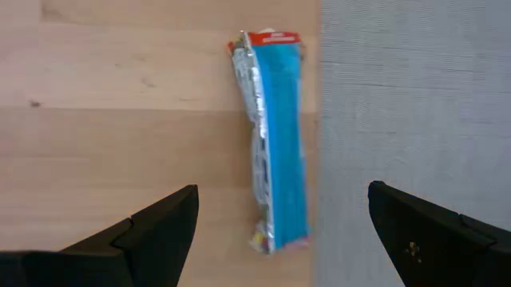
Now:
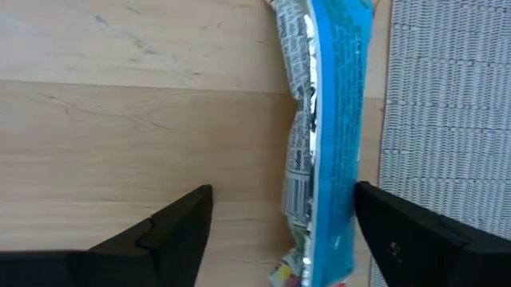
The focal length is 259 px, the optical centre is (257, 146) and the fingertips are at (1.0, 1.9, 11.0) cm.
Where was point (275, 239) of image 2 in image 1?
[249, 214]
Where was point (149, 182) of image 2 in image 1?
[158, 175]
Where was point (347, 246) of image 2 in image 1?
[299, 218]
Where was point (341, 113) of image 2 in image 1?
[282, 130]
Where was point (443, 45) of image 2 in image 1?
[359, 75]
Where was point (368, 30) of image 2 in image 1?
[299, 71]
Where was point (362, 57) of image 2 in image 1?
[295, 90]
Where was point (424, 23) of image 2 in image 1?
[344, 60]
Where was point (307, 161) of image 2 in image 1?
[263, 162]
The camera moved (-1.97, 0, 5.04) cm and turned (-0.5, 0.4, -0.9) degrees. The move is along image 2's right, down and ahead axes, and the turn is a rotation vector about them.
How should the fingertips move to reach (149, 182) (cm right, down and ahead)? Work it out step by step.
Match in image 1: (158, 175)
Lens distortion: small
Corrected for the turn = (158, 175) rotated by (0.5, -0.4, 0.9) degrees = (156, 171)
Disparity in y = 171 - 182 = -11 px
Pixels from centre = 171 - 146 = 25 px
Depth = (focal length * move down - pixels from centre * move ahead) / disparity = (259 * 0 - 25 * 5.04) / (-11) = (0 - 126) / (-11) = -126 / (-11) = 11.5 cm
Right of the camera = (x - centre x) * depth / focal length = (149 - 257) * 11.5 / 259 = -4.8 cm
Down from the camera = (y - centre y) * depth / focal length = (182 - 146) * 11.5 / 259 = 1.6 cm
Offset = (right, down, depth) - fingertips = (-4.8, 1.6, 11.5) - (1.0, 1.9, 11.0) = (-5.8, -0.3, 0.5) cm
If I closed now, would that point be between the fingertips? no
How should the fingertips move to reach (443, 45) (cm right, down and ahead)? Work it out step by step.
Match in image 1: (359, 75)
Lens distortion: small
Corrected for the turn = (359, 75) rotated by (0.5, -0.4, 0.9) degrees = (358, 74)
Disparity in x = 358 - 443 = -85 px
Pixels from centre = 358 - 257 = 101 px
Depth = (focal length * move right - pixels from centre * move ahead) / disparity = (259 * (-1.97) - 101 * 5.04) / (-85) = (-510.23 - 509.04) / (-85) = -1019.27 / (-85) = 12.0 cm
Right of the camera = (x - centre x) * depth / focal length = (443 - 257) * 12.0 / 259 = 8.6 cm
Down from the camera = (y - centre y) * depth / focal length = (45 - 146) * 12.0 / 259 = -4.7 cm
Offset = (right, down, depth) - fingertips = (8.6, -4.7, 12.0) - (1.0, 1.9, 11.0) = (7.6, -6.6, 1.0) cm
If I closed now, would that point be between the fingertips? no
